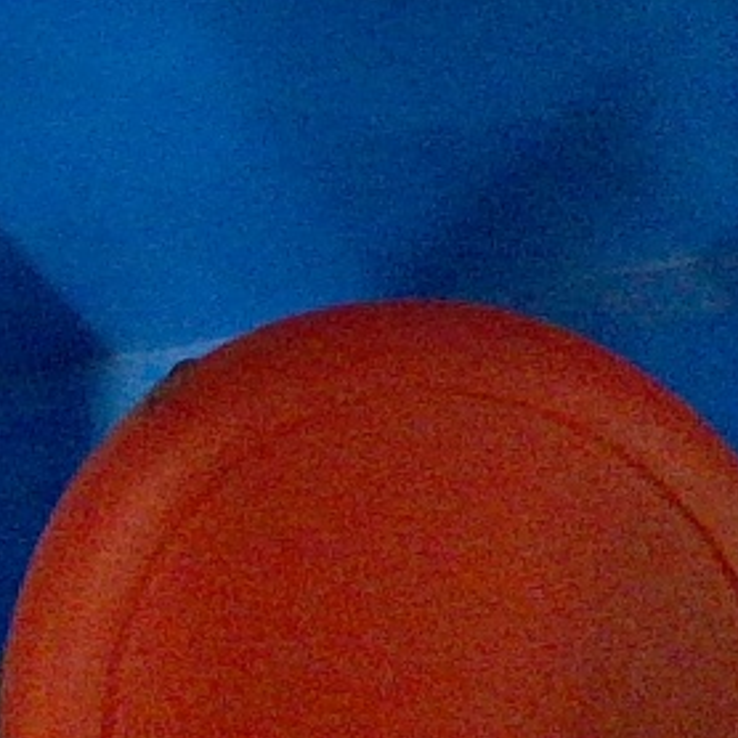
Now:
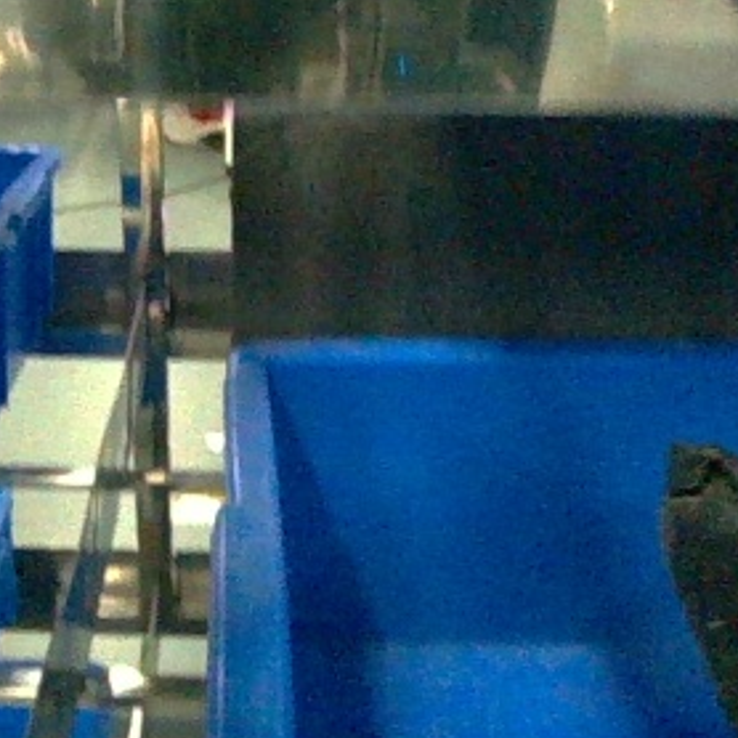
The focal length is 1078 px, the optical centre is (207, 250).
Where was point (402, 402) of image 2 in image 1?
[30, 45]
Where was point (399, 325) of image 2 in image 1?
out of view
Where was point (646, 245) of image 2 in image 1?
out of view
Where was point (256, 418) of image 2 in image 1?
out of view
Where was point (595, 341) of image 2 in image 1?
out of view
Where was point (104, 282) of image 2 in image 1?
out of view
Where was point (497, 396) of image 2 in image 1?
[167, 14]
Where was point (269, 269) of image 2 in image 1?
out of view
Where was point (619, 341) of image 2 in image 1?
out of view
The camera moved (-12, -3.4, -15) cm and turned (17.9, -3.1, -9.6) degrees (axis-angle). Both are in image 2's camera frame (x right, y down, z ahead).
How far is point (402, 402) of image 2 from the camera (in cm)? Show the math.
Match in image 1: (30, 45)
Lens distortion: small
Without the rotation = (30, 45) rotated by (-17.9, 3.1, 9.6) degrees = (99, 362)
Parallax in x = 99 - 402 = -303 px
Pixels from centre = 99 - 207 = -108 px
Depth = (focal length * move right - pixels from centre * move ahead) / parallax = (1078 * (-12) - (-108) * (-15)) / (-303) = (-12936 - 1620) / (-303) = -14556 / (-303) = 48.0 cm
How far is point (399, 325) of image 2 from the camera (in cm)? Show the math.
Match in image 1: out of view, so can't triangulate
Estimated depth ≈ 49.2 cm
